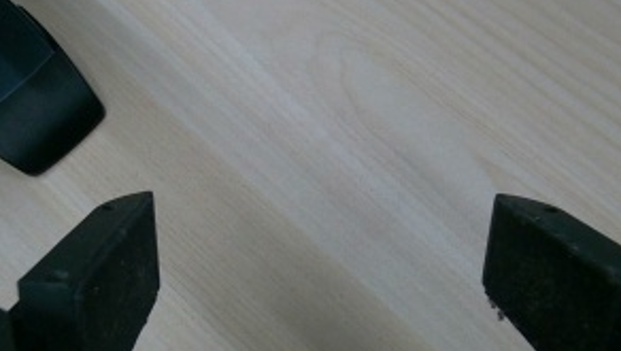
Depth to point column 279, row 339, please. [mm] 160
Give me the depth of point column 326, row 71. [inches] 7.6
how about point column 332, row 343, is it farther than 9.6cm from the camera Yes
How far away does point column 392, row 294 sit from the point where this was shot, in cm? 16.8
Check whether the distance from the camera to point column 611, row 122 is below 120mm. No
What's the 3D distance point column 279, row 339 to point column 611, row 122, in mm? 160
